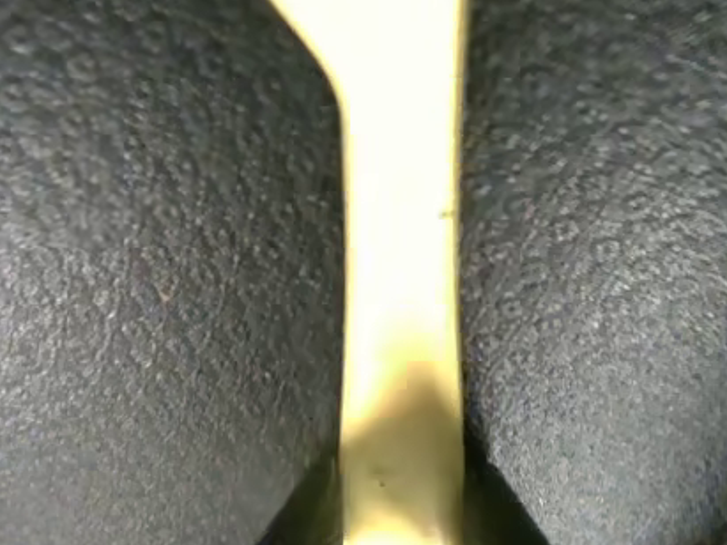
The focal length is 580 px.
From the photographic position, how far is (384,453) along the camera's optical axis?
84 millimetres

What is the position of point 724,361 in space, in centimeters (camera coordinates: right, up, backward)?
(5.4, -1.3, -8.2)

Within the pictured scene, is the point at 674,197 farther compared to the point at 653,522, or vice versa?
the point at 653,522

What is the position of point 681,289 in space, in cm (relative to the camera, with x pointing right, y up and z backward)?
(4.4, -0.2, -7.6)

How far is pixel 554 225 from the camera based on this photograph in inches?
2.83

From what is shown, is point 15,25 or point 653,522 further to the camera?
point 653,522

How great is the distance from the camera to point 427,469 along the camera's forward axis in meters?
0.084

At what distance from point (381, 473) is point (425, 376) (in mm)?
17

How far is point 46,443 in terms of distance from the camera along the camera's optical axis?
0.096m

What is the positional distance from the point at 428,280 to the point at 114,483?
0.067 m

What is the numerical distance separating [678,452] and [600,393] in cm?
2.0

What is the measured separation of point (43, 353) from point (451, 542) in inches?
2.63

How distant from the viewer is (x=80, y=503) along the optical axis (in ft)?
0.339

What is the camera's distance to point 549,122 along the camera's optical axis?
65 mm

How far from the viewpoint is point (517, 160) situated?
0.068 meters

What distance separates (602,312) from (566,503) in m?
0.040

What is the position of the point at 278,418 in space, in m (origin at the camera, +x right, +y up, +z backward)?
(-0.013, -0.023, -0.090)

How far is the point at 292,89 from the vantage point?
0.065 metres

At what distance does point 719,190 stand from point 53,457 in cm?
10.8

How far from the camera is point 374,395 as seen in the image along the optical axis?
0.083 meters

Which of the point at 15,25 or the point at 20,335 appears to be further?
the point at 20,335
